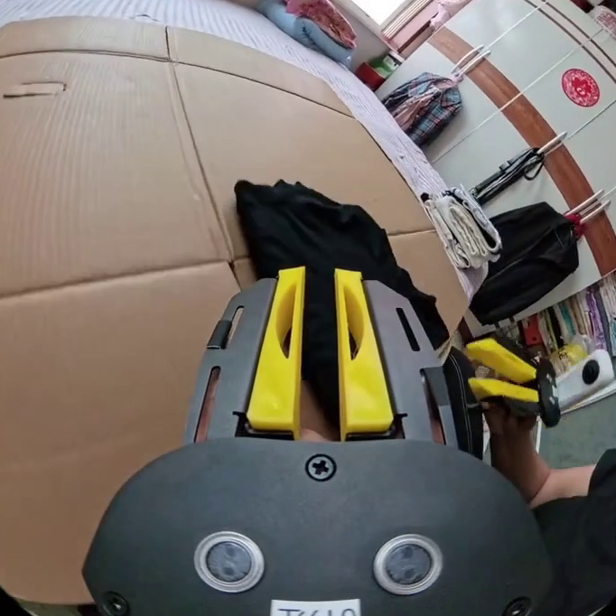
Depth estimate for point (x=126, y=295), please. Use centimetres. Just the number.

28.7

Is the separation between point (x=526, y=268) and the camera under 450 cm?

Yes

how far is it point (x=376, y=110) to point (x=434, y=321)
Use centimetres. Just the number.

186.5

